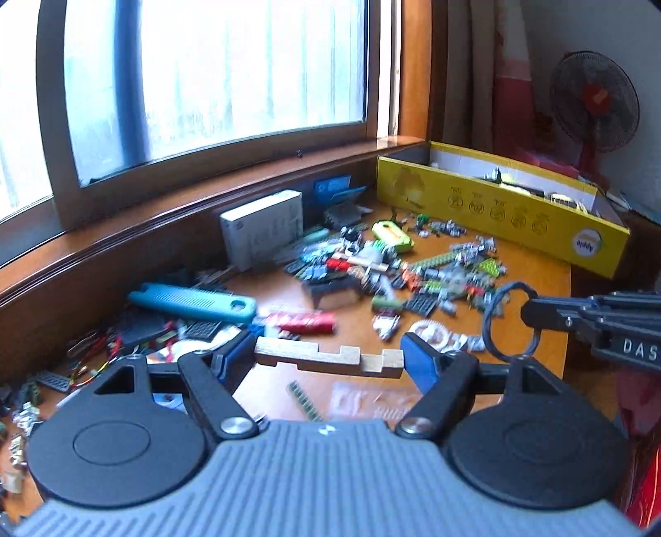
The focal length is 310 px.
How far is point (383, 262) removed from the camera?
407mm

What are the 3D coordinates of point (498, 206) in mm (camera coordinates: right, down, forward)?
(293, -95, 467)

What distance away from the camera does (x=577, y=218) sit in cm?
37.9

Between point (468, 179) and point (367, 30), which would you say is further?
point (367, 30)

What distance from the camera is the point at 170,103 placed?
1.264 feet

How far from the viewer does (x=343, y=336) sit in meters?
0.300

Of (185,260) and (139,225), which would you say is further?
(185,260)

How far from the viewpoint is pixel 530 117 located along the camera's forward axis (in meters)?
0.890

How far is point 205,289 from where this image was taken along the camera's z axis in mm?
355

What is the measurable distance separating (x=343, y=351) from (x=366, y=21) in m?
0.783

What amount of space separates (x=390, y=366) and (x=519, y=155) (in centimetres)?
114.9

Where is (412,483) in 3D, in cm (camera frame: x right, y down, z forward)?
(1.4, 3.7, 4.0)

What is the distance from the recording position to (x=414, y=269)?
38.6cm

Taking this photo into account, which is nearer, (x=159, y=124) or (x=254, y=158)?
(x=159, y=124)

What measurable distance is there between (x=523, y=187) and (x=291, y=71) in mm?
510

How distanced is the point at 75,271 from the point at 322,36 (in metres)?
0.644

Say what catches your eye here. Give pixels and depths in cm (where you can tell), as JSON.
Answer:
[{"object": "notched wooden block", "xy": [329, 359], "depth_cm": 13.8}, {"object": "long yellow cardboard box", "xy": [502, 206], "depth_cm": 46.1}, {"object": "teal utility knife", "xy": [192, 303], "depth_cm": 30.5}, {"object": "fan", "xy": [593, 107]}, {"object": "clear ruler", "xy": [372, 403]}, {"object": "red tube", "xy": [302, 322], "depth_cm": 30.2}]

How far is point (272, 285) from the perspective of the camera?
1.225 ft
